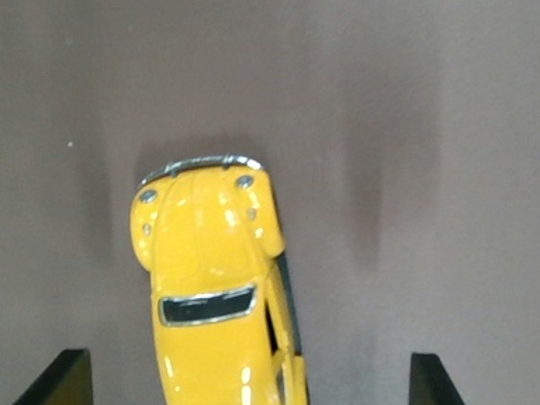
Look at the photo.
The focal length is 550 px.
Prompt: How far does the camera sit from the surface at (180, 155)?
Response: 18.4cm

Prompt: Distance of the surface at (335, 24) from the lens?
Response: 17.1cm

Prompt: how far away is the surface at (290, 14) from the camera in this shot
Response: 17.1cm

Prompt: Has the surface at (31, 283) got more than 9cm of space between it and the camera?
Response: Yes

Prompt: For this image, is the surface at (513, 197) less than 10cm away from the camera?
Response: No

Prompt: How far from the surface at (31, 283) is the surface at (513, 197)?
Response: 17.0cm

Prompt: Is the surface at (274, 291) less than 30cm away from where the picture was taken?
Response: Yes

